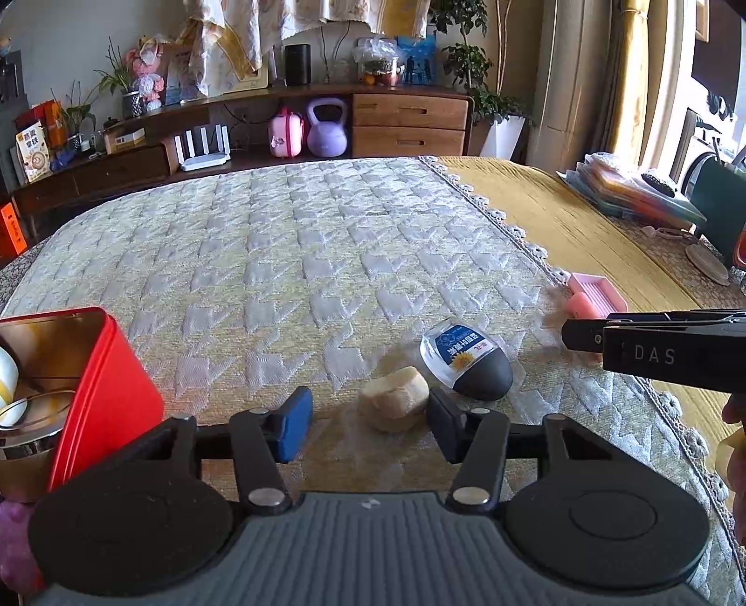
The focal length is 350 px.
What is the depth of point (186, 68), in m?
1.21
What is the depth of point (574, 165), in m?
1.40
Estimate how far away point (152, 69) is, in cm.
115.0
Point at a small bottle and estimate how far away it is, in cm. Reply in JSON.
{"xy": [466, 359], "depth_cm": 17.0}
